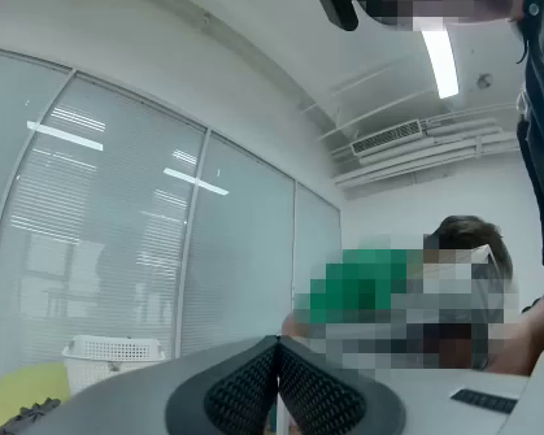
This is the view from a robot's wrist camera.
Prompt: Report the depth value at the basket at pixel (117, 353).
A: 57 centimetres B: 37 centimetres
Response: A

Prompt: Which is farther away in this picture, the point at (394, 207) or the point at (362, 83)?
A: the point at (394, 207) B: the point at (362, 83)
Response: A

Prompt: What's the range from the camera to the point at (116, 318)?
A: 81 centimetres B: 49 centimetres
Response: A

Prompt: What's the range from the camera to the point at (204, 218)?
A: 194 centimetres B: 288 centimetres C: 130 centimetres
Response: C

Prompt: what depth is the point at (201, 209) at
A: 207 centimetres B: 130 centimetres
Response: B

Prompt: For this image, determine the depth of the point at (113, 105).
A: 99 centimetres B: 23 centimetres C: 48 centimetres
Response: A

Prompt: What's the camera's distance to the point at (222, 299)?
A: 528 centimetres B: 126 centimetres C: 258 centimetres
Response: B

